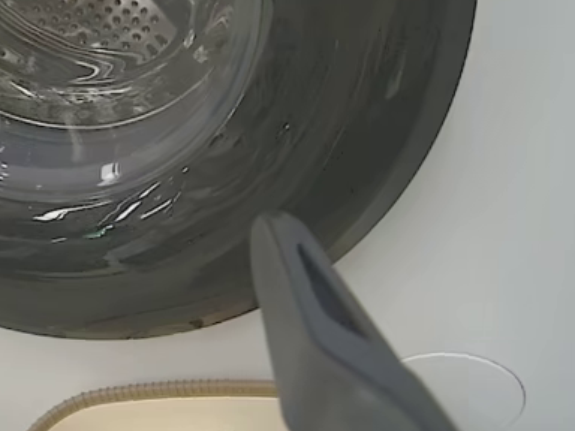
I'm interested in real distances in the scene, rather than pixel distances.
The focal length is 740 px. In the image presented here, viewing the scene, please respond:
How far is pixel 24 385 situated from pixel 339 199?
1.092 ft

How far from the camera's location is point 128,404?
1.871ft

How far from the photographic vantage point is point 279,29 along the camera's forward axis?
379 mm

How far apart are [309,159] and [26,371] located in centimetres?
32.2

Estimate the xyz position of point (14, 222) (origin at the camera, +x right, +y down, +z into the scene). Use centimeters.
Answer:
(-17.6, 0.8, 46.4)

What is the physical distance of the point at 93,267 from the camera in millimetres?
468

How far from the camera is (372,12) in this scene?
0.351 meters

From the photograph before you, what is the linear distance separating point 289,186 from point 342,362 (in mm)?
339

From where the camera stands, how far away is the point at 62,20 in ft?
1.425

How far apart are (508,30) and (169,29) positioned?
178 mm

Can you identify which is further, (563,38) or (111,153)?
(111,153)

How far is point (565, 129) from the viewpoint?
0.438 m

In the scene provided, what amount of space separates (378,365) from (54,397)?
22.56 inches

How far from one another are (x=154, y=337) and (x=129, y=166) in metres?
0.143

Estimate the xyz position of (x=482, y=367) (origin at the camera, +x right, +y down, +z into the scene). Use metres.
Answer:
(0.122, 0.099, 0.559)

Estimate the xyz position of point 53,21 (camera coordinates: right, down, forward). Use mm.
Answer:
(-143, -119, 434)

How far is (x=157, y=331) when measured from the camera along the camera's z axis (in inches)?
19.72

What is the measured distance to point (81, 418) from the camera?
572 mm

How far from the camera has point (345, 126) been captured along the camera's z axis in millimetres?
391
